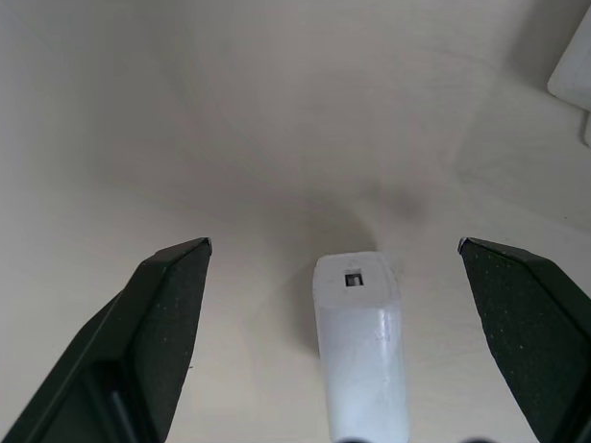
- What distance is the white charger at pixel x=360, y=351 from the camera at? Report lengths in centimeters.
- 10 centimeters.
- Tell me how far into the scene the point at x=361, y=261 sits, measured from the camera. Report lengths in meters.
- 0.11 meters.
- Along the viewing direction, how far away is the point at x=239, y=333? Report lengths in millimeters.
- 138 millimeters.
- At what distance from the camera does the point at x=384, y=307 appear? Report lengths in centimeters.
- 10 centimeters.
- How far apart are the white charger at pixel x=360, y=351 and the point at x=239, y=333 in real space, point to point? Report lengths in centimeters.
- 5 centimeters.
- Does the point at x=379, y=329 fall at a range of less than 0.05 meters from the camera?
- Nope.
